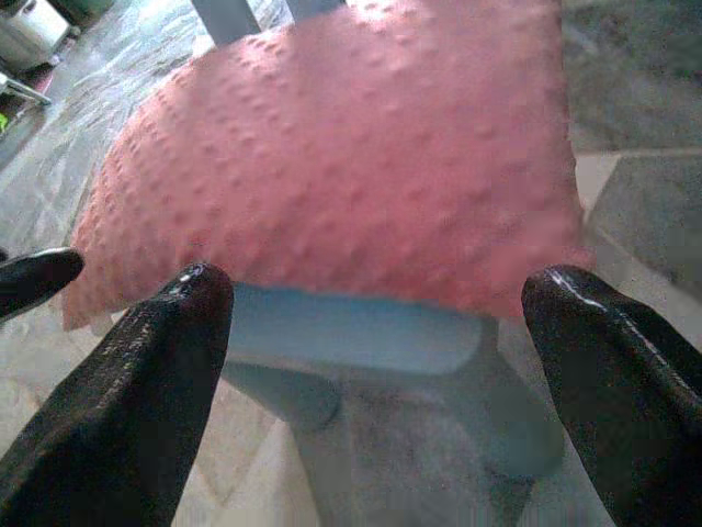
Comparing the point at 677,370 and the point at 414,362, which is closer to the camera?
the point at 677,370

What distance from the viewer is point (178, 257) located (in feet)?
0.799

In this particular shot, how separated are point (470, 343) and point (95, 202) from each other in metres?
0.253

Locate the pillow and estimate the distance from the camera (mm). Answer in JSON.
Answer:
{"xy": [352, 165], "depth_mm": 204}

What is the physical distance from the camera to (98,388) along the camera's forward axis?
0.196 feet

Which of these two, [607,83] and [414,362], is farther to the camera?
[607,83]

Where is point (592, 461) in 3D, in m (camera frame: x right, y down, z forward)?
(0.043, 0.036, 0.078)

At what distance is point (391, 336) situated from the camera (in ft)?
0.757

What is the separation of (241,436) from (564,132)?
0.573 meters

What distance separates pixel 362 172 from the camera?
201 mm

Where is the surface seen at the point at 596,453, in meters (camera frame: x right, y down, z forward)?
(0.043, 0.035, 0.077)

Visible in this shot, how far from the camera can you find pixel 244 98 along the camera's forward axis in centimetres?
25.5

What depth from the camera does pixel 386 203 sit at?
7.73 inches

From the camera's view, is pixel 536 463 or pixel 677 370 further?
pixel 536 463

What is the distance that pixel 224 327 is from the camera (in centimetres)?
9.5

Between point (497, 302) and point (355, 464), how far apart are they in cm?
40.7

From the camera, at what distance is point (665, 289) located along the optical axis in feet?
1.572

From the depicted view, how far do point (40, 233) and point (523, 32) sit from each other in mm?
1399
